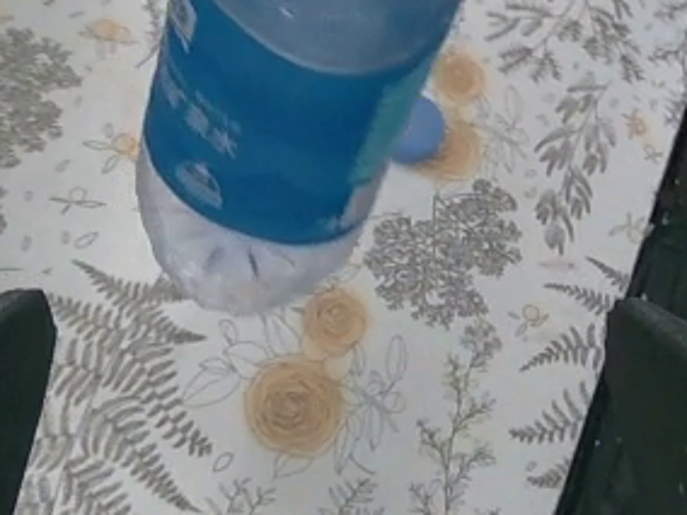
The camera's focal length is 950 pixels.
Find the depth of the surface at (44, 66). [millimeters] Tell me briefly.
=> Measured from the camera, the surface at (44, 66) is 415 millimeters away.
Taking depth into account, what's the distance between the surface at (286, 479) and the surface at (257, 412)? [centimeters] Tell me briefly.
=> The straight-line distance between the surface at (286, 479) and the surface at (257, 412) is 2.8 centimeters.
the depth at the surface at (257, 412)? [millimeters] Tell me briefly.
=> The camera sees the surface at (257, 412) at a depth of 377 millimeters.
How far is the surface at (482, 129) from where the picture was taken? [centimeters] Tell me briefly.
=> The distance from the camera to the surface at (482, 129) is 45.9 centimeters.
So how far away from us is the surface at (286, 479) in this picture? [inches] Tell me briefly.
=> The camera is separated from the surface at (286, 479) by 14.5 inches.
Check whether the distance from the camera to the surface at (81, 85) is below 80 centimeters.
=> Yes
